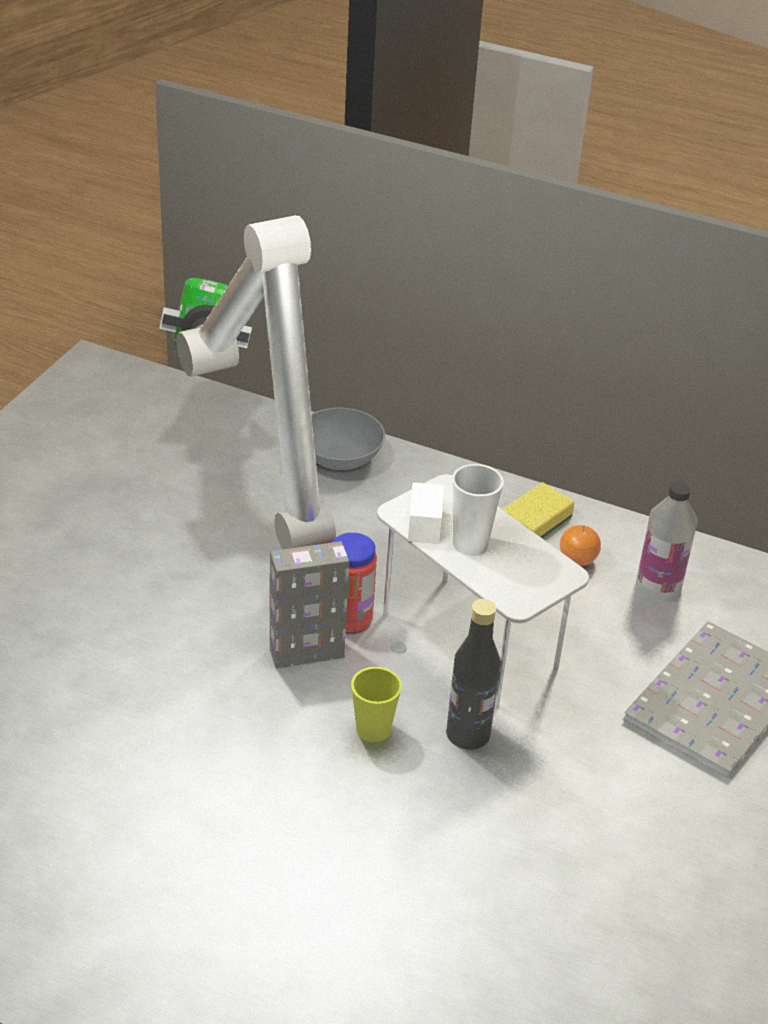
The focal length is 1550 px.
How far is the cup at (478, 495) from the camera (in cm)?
208.4
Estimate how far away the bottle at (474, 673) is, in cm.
196.3
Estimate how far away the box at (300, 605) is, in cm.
214.1
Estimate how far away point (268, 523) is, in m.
2.39
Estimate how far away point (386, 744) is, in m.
2.06
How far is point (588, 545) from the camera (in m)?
2.32
